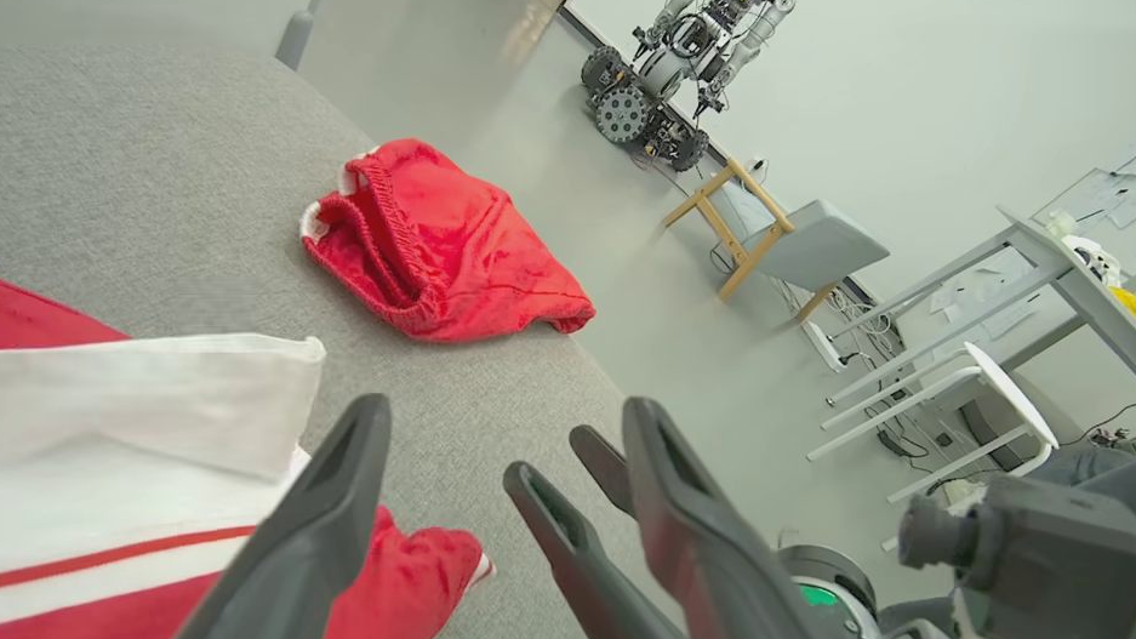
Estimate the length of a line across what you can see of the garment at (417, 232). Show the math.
True size: about 14.2 cm
Edges: (345, 167), (522, 328)
Size in pixels = sqrt((522 - 345)^2 + (328 - 167)^2) = 239 px
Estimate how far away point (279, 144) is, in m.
0.379
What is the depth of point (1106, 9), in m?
2.314
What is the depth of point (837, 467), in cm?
206.7
